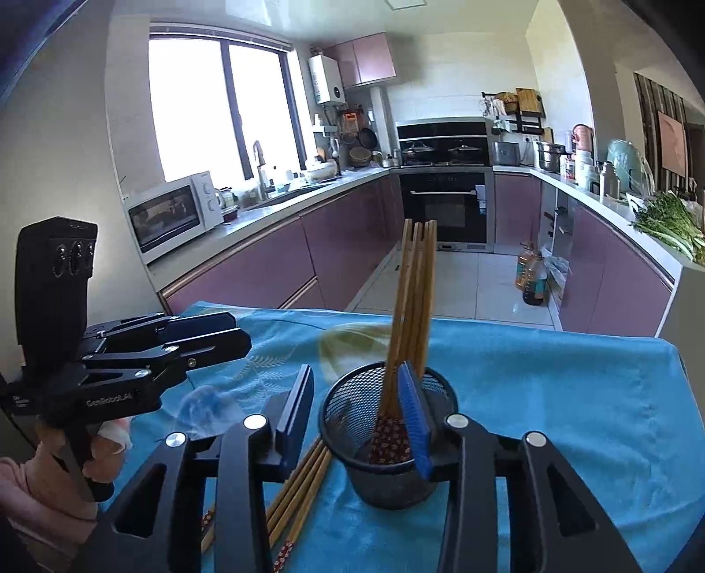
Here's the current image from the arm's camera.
Prompt: Need to know if the holder at (383, 485) is further from the camera than the microwave at (175, 215). Yes or no?
Response: No.

Prompt: how far is the holder at (383, 485) from the standing chopsticks at (417, 287) in real life
Measure in centimeters.
Response: 13.7

Prompt: What depth does the camera see point (250, 498) at? Measure in centimeters.
Response: 4.9

Prompt: Camera-to-standing chopsticks at (417, 287) range? Measure in centimeters.
Response: 18.1

Prompt: At what distance from the camera does point (555, 251) appear? Measure in centimeters.
Response: 131.6

Prompt: Compare the depth of point (231, 291) and point (365, 227). Which is farther?
Response: point (365, 227)

Prompt: Need to know if point (399, 480) is further from the camera than point (483, 265). Yes or no?
Response: No.

